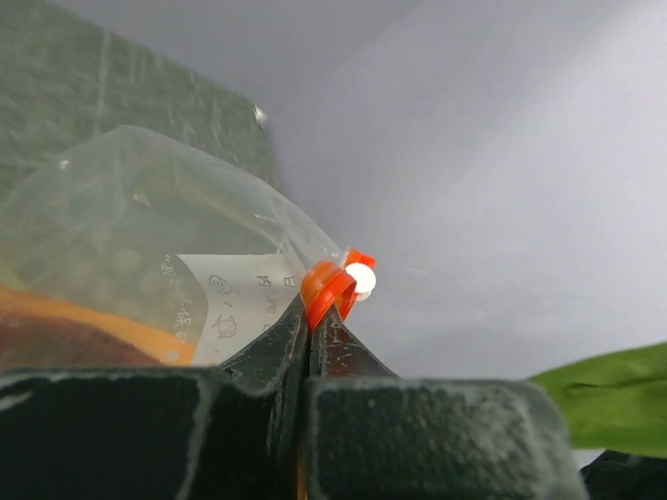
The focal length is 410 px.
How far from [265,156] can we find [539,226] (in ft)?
1.801

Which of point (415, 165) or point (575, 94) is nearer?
point (575, 94)

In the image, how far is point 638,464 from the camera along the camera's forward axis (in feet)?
1.012

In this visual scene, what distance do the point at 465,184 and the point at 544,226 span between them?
146mm

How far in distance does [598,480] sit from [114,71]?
0.777 m

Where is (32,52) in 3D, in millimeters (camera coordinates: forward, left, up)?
(514, 382, 255)

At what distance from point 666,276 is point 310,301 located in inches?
25.91

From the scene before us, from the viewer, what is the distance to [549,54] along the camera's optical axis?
2.117 ft

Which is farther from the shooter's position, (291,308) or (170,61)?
(170,61)

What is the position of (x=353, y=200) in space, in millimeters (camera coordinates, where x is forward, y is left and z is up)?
(826, -43, 105)

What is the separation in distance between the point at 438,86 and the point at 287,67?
309 millimetres

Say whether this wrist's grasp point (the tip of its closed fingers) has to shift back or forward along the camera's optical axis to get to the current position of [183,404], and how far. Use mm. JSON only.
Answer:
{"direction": "back", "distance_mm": 114}

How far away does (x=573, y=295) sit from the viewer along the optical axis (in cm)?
62.9

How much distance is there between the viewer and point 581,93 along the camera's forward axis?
62.3 centimetres

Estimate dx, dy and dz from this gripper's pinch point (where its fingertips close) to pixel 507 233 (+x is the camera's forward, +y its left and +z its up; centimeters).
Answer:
(52.6, -28.9, 5.0)

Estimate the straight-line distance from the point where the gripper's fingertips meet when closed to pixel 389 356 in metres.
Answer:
0.661

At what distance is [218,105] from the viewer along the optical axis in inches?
31.69

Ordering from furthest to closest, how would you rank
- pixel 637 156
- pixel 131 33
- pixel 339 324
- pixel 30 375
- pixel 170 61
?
pixel 170 61, pixel 131 33, pixel 637 156, pixel 339 324, pixel 30 375

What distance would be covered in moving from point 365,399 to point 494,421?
1.0 cm

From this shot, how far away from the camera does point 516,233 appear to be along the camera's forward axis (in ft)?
2.192

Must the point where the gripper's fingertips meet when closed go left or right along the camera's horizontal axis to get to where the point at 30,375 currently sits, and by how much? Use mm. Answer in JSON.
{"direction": "left", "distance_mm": 27}

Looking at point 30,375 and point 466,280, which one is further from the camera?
point 466,280

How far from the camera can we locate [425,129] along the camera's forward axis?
0.751 meters

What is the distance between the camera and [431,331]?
735 mm

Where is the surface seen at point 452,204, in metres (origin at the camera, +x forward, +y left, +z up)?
(0.722, -0.213, 0.085)

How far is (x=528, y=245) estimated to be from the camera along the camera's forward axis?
2.161 feet

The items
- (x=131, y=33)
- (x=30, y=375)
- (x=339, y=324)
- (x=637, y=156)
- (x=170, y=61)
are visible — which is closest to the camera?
(x=30, y=375)
